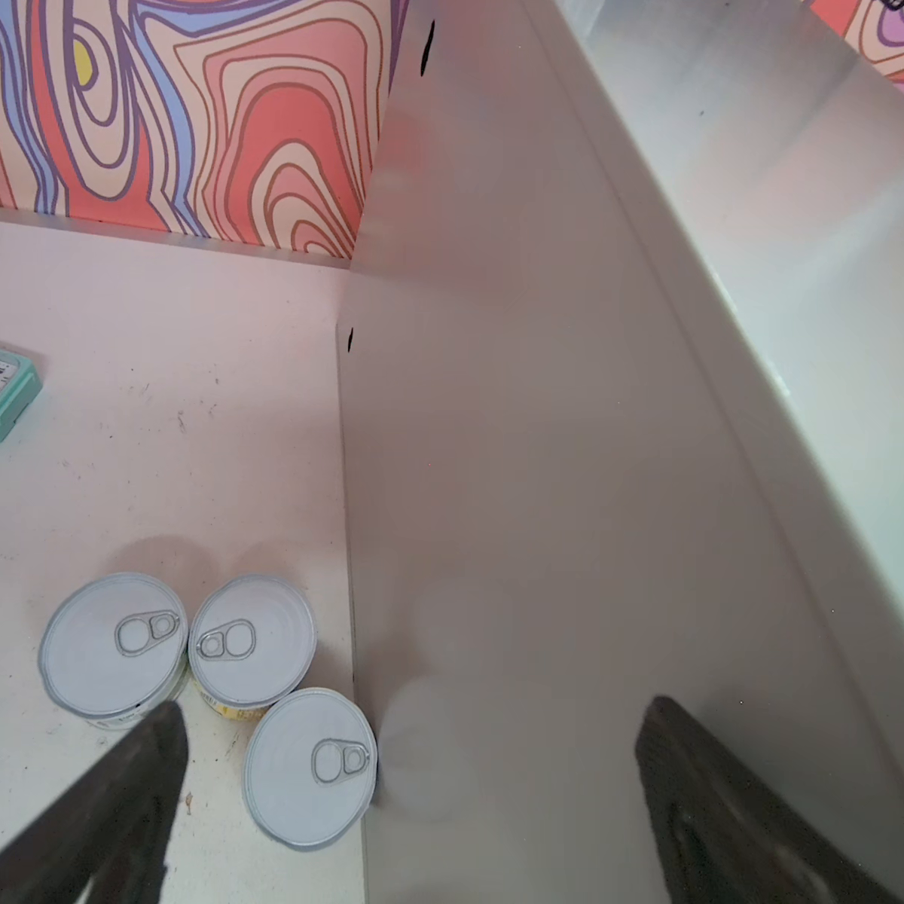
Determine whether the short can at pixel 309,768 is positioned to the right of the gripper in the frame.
No
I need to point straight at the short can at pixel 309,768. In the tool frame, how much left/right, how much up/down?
Left by 2.2 inches, down by 7.7 inches
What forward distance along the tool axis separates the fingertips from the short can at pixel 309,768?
4.7 inches
